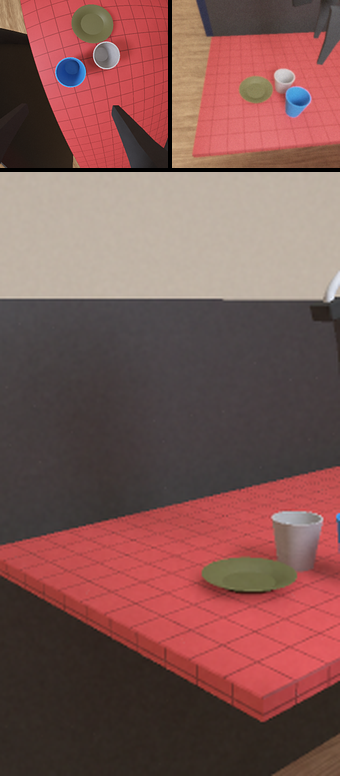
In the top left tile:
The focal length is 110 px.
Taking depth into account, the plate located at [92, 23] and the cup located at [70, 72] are 186 mm apart.
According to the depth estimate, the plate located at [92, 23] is 333 mm from the camera.
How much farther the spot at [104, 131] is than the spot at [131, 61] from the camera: 92 mm.
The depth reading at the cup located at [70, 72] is 380 mm.
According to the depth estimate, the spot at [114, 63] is 311 mm from the camera.
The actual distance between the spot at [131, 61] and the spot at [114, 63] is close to 119 mm.
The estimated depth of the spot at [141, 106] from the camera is 446 mm.
